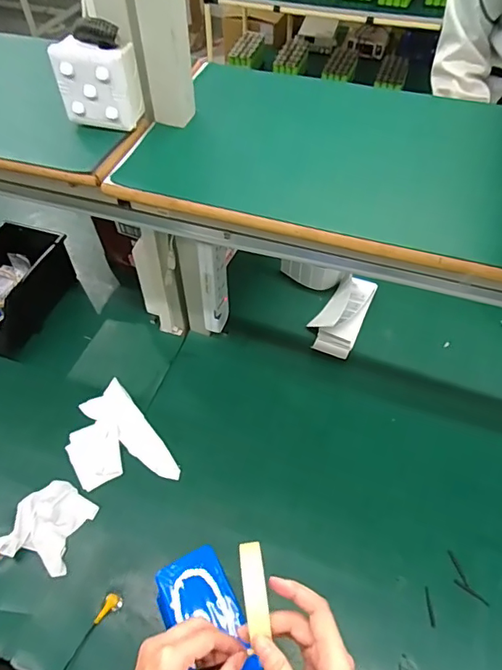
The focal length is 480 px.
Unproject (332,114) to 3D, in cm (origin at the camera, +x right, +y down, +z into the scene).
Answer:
(10.0, -26.9, 58.3)

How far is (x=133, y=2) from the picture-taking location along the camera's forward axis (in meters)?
0.506

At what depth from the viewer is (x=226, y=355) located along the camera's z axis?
940mm

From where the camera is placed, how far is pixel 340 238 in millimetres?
489

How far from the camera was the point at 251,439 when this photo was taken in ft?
2.691

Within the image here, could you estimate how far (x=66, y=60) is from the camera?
53.2 centimetres

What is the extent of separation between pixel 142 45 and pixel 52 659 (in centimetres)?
77.9

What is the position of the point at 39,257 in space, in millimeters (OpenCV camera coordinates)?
(-436, -159, 980)

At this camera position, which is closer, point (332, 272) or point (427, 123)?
point (427, 123)

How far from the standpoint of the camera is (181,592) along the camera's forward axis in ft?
1.818

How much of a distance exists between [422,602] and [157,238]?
26.62 inches

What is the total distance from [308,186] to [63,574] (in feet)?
2.109

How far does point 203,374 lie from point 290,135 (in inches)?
18.91

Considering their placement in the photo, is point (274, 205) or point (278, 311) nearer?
point (274, 205)

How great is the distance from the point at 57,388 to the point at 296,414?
455mm

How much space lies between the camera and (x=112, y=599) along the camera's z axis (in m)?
0.681

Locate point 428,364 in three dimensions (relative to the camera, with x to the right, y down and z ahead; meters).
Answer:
(0.360, 0.059, 0.964)

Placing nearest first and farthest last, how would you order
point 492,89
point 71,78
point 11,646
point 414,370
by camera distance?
1. point 71,78
2. point 11,646
3. point 414,370
4. point 492,89

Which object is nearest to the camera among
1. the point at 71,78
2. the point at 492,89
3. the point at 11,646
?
the point at 71,78

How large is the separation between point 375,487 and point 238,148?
0.556 m

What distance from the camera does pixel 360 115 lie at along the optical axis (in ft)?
1.913

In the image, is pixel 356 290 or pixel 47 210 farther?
pixel 47 210

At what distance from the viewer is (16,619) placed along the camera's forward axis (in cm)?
66.3
